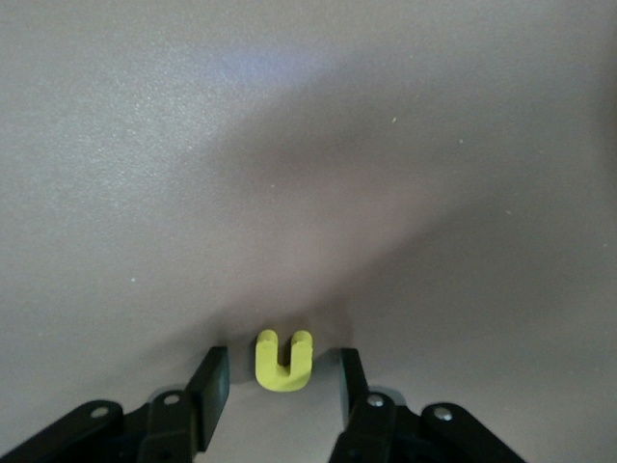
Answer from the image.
Prompt: What's the z-distance of point (403, 29) from the camera?
1: 0.130 m 2: 0.073 m
Response: 1

Prompt: Need depth of point (385, 193) from the camera.
1: 0.143 m 2: 0.254 m
Response: 1

Prompt: Point (38, 57) — depth?
1: 0.061 m 2: 0.129 m
Response: 2

Prompt: How far into the scene is point (233, 14), counting from the camera?
1: 0.127 m 2: 0.058 m 3: 0.027 m
Response: 1

